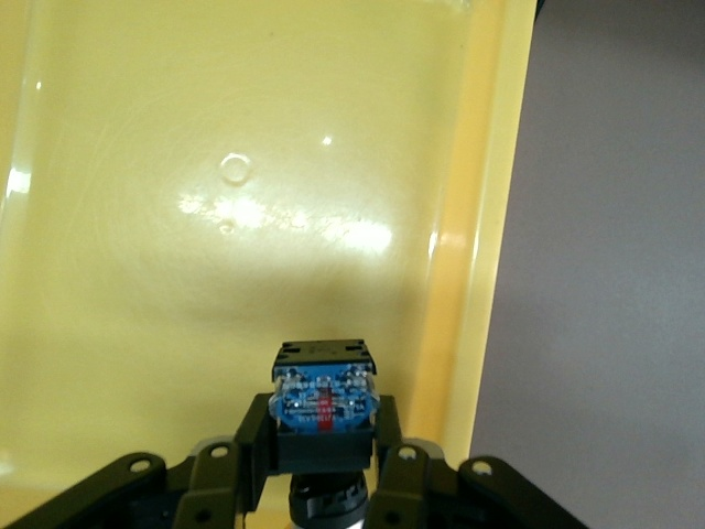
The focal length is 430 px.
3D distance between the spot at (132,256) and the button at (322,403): 13.3cm
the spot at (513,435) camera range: 23.5cm
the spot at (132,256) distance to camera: 21.3cm
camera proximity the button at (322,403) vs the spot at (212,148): the button at (322,403)
